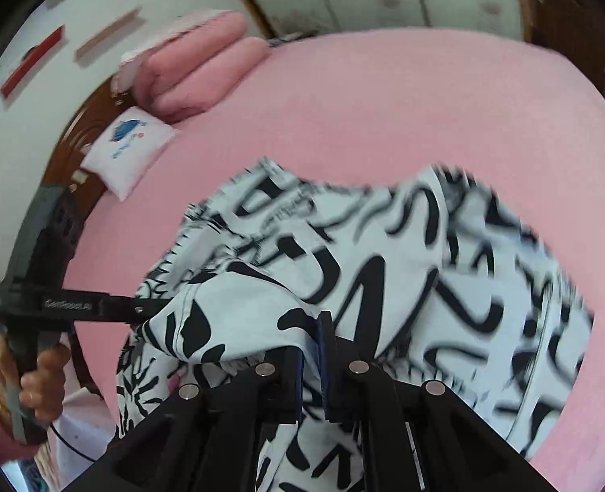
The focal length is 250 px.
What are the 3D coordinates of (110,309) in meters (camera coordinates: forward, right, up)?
(0.149, -0.157, -0.050)

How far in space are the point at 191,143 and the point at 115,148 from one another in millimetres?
458

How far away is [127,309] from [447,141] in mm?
514

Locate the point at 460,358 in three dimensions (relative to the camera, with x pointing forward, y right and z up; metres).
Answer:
(0.198, 0.169, -0.117)

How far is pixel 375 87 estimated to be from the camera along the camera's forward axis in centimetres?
52.4

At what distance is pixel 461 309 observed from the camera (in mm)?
223

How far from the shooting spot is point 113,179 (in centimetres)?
84.8

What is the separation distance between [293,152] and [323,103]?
7.88 inches

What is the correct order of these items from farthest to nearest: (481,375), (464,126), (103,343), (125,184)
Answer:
(125,184), (103,343), (464,126), (481,375)

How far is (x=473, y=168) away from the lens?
313 millimetres

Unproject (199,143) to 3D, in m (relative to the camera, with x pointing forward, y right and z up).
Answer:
(0.766, -0.366, 0.370)

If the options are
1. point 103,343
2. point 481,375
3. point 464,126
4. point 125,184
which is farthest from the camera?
point 125,184

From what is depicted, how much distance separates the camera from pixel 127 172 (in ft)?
2.829

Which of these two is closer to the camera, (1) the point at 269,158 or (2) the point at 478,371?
(2) the point at 478,371

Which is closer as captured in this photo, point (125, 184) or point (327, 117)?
point (327, 117)

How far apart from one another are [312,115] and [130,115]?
3.300 ft

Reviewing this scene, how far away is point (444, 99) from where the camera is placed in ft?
1.354

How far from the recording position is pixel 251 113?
0.708m

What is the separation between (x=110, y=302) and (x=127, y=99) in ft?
4.771

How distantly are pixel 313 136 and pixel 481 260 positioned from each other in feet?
1.387

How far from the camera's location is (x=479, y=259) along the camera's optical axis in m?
0.236

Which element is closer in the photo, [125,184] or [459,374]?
[459,374]

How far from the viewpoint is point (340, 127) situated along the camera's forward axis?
1.592ft
